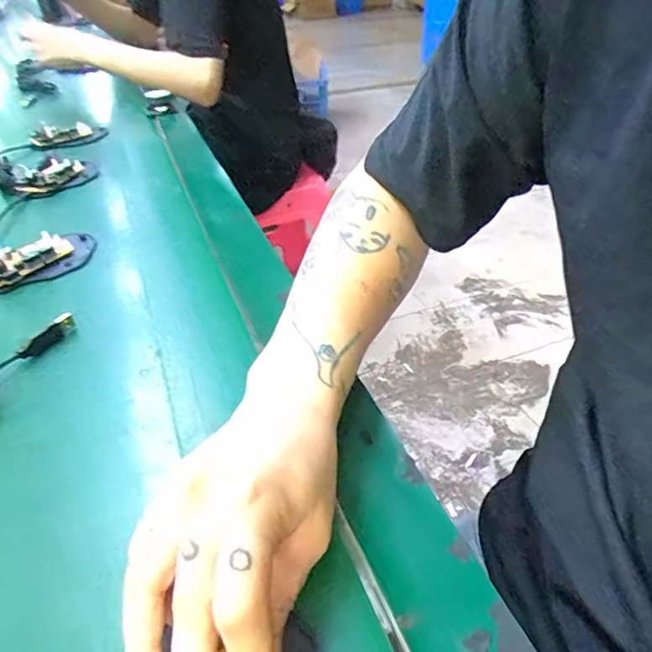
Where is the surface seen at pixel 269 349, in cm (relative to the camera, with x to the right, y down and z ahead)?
(-3.4, 1.4, 30.3)

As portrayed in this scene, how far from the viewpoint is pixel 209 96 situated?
40.46 inches

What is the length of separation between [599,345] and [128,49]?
105.8 centimetres

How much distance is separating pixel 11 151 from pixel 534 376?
4.300ft

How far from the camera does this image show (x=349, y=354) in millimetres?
291

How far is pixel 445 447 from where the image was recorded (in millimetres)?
1235

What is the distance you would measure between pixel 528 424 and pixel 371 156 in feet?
3.575

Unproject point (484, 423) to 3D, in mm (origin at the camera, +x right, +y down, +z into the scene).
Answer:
(408, 252, 1284)

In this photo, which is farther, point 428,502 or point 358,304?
point 358,304

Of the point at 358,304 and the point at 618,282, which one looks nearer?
the point at 618,282

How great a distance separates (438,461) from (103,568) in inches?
40.45

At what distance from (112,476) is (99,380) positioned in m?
0.090

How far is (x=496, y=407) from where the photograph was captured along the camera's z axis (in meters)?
1.329

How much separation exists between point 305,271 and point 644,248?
0.646 ft

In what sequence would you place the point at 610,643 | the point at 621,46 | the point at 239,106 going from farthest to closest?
the point at 239,106 → the point at 610,643 → the point at 621,46

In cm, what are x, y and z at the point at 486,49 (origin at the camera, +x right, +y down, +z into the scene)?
(7.8, -13.4, 24.2)

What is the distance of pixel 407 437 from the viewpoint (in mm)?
1256

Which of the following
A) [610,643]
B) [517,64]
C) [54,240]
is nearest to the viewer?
[517,64]

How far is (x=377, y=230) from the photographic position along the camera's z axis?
338 millimetres

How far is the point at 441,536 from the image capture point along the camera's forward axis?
26.2 centimetres

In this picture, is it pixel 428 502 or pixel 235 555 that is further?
pixel 428 502

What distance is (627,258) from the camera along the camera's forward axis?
0.196m

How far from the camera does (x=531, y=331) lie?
60.90 inches
